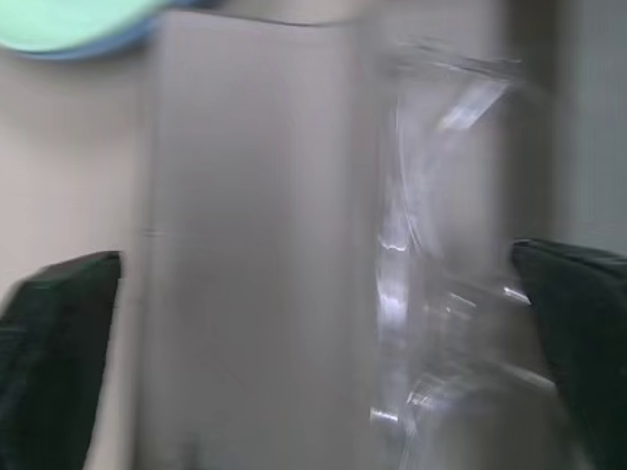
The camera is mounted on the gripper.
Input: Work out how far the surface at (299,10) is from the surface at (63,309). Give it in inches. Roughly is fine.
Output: 5 in
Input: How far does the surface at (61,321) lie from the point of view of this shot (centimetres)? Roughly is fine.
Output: 7 cm
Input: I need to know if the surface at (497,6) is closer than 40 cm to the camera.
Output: yes
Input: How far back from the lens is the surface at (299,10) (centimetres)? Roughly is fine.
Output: 18 cm
